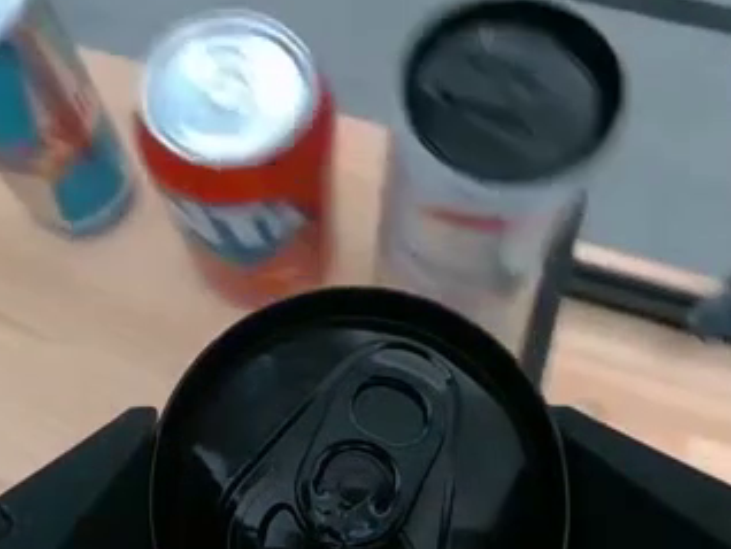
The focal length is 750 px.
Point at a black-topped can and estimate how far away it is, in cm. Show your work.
Pixel: (499, 145)
Endpoints: (406, 115), (583, 191)
Apparent size = sqrt((583 - 406)^2 + (191 - 115)^2) = 193 px
Physical size ≈ 4.8 cm
Depth = focal length * physical size / apparent size = 750 * 4.8 / 193 = 18.7 cm
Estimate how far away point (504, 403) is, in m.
0.10
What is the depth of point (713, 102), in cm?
145.8
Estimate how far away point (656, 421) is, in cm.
44.7
